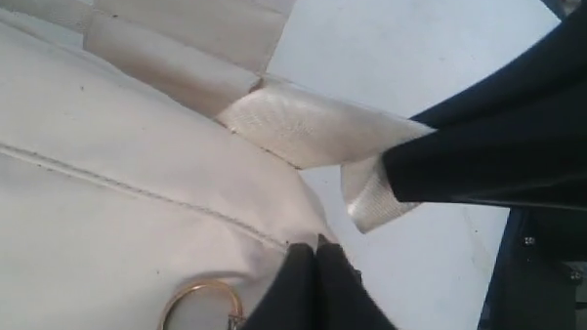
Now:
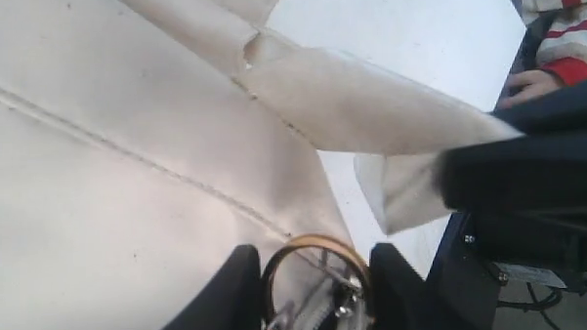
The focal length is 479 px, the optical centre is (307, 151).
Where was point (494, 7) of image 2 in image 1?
[521, 7]
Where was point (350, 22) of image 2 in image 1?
[368, 51]
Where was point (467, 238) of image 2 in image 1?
[527, 240]
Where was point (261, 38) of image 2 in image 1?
[263, 82]
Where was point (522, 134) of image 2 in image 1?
[434, 129]
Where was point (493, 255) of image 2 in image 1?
[560, 254]
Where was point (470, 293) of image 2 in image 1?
[542, 296]
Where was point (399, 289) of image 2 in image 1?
on the gripper
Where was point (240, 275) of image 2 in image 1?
on the gripper
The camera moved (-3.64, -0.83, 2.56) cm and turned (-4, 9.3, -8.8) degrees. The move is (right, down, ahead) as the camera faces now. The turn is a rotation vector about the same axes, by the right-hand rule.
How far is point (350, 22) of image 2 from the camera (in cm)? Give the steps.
Same point in image 1: (368, 51)
Lens distortion: small
Without the rotation = (368, 51) rotated by (4, -9.3, 8.8) degrees = (308, 21)
Disparity in x = 308 - 350 = -42 px
Pixels from centre = 308 - 307 = 1 px
Depth = (focal length * move right - pixels from centre * move ahead) / disparity = (479 * (-3.64) - 1 * 2.56) / (-42) = (-1743.56 - 2.56) / (-42) = -1746.12 / (-42) = 41.6 cm
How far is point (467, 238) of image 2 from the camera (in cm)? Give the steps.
Same point in image 1: (527, 240)
Lens distortion: small
Without the rotation = (527, 240) rotated by (4, -9.3, 8.8) degrees = (425, 227)
Disparity in x = 425 - 467 = -42 px
Pixels from centre = 425 - 307 = 118 px
Depth = (focal length * move right - pixels from centre * move ahead) / disparity = (479 * (-3.64) - 118 * 2.56) / (-42) = (-1743.56 - 302.08) / (-42) = -2045.64 / (-42) = 48.7 cm
